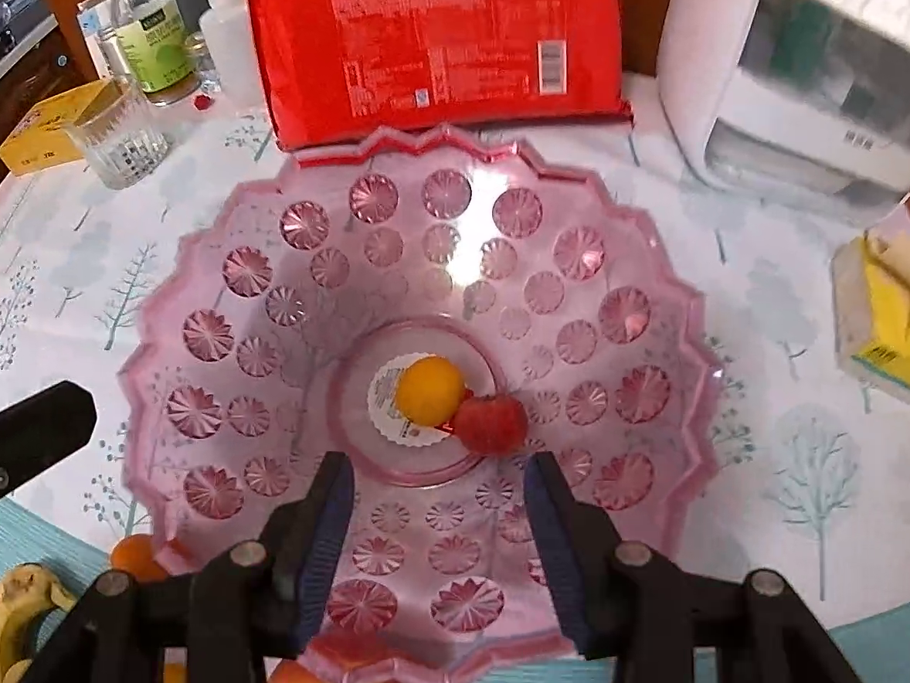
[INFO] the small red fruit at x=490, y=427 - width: 0.04 m
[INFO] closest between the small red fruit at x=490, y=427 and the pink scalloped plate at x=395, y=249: the small red fruit
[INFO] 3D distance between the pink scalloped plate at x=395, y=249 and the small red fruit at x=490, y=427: 0.12 m
